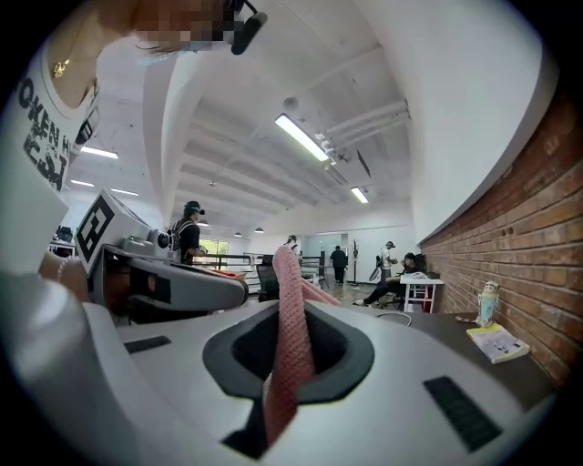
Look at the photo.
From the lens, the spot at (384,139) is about 2.04 metres away.
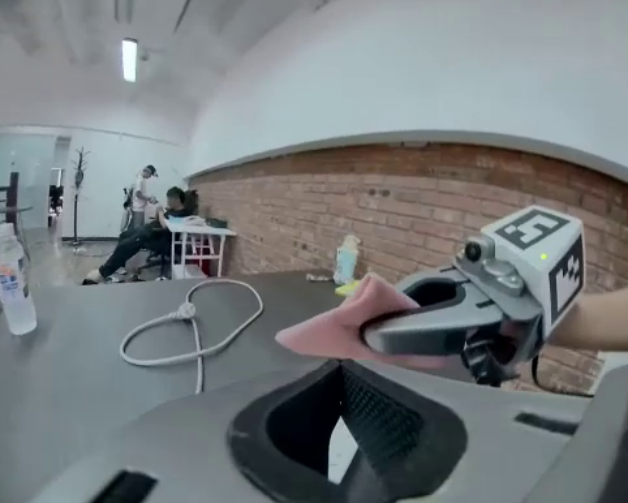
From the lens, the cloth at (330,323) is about 0.13 metres away.
